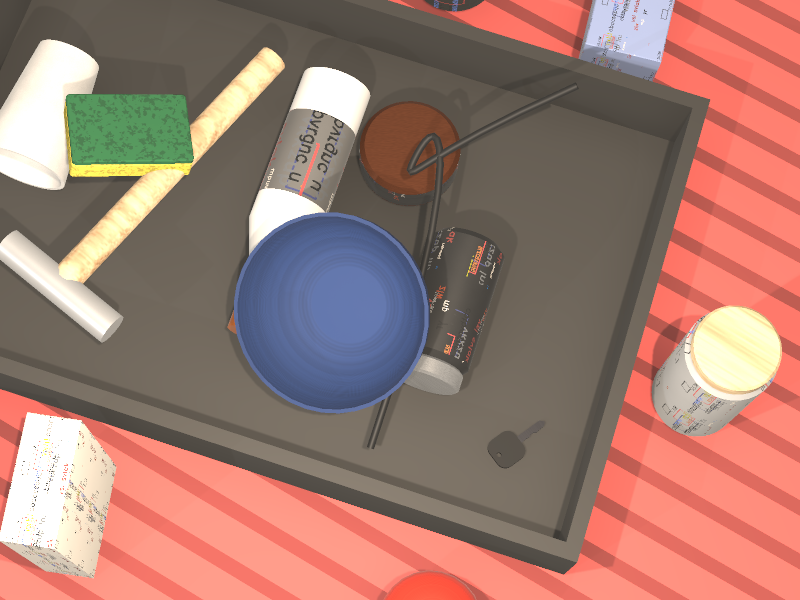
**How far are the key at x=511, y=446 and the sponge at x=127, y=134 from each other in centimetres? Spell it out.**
Forty centimetres

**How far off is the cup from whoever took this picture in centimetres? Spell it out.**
One hundred twenty-three centimetres

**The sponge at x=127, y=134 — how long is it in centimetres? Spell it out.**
Ten centimetres

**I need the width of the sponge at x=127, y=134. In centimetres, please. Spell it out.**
Seven centimetres

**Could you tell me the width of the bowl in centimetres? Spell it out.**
Fifteen centimetres

